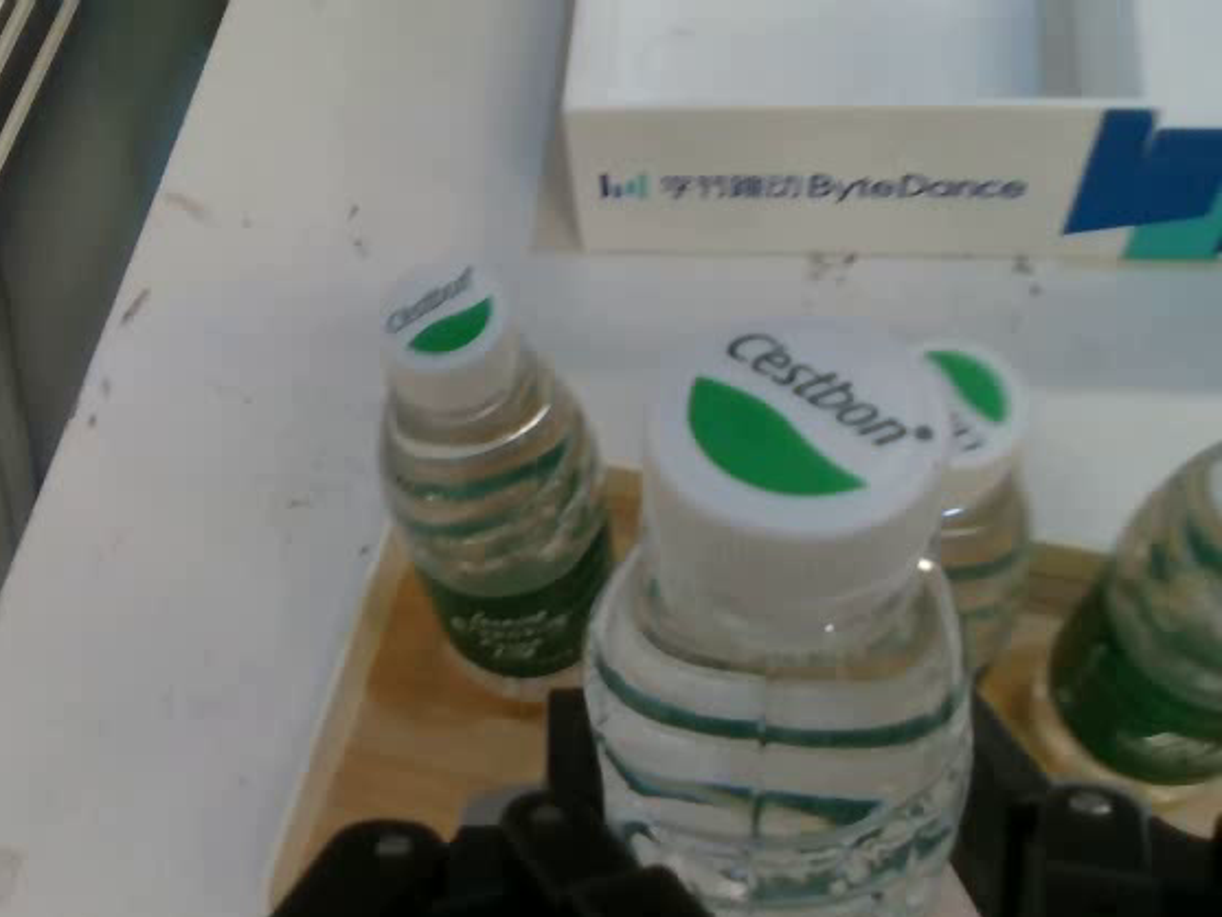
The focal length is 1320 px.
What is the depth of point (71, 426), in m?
0.532
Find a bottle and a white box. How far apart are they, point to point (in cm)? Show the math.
Bottle: at (488, 455), depth: about 32.2 cm
White box: at (731, 126), depth: about 46.1 cm
Difference in the image plane: about 14.6 cm
Depth difference = 46.1 - 32.2 = 13.9 cm
Distance = sqrt(difference in the image plane^2 + depth difference^2) = sqrt(14.6^2 + 13.9^2) = 20.2 cm
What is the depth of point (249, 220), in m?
0.568
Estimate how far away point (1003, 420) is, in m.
0.263
